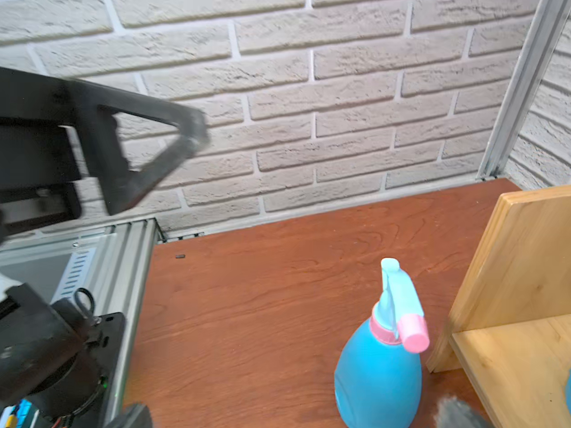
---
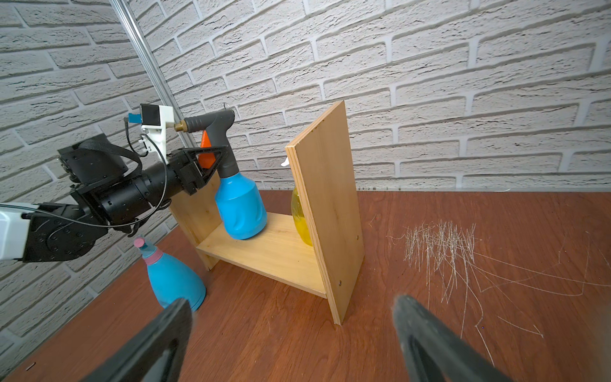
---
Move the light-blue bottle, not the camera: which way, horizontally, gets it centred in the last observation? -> right
